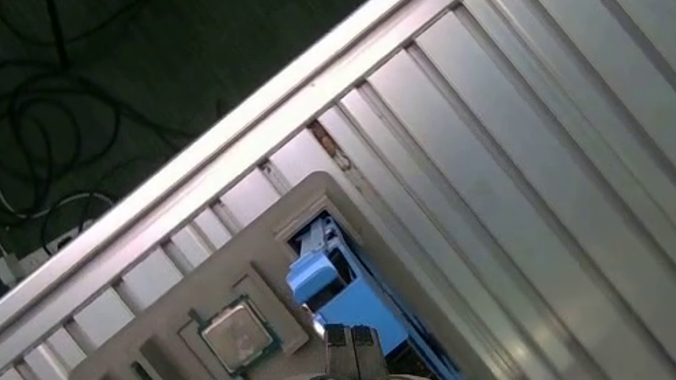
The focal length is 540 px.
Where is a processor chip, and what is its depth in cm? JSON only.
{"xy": [236, 335], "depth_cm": 32.0}
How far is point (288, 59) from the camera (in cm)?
117.7
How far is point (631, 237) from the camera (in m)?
0.343
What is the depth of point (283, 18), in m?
1.182
